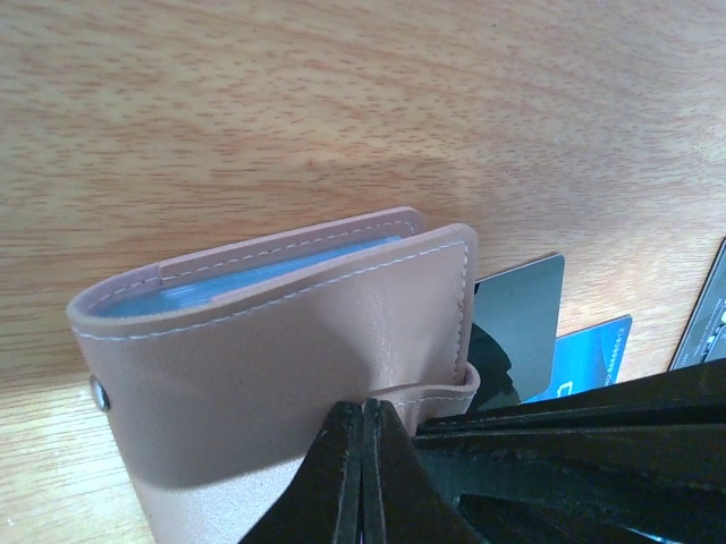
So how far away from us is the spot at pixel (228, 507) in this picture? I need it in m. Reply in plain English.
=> About 0.091m from the camera.
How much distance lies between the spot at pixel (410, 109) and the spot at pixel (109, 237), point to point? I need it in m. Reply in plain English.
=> I get 0.065m.
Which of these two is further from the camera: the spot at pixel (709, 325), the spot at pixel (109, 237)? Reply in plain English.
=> The farther one is the spot at pixel (709, 325).
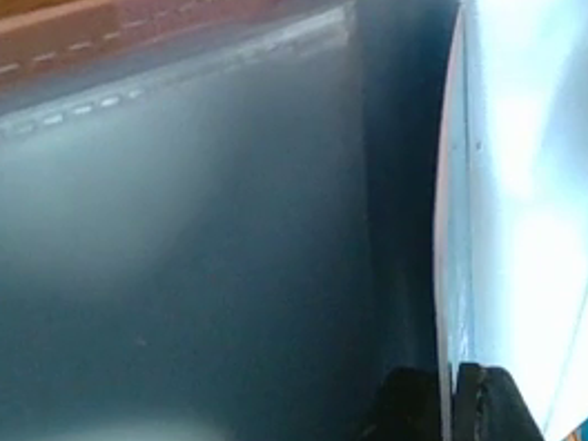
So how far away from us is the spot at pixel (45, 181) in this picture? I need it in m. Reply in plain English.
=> About 0.076m from the camera.
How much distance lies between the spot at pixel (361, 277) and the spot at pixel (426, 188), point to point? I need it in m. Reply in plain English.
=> I get 0.015m.
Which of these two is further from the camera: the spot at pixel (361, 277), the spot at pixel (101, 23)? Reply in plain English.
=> The farther one is the spot at pixel (361, 277).
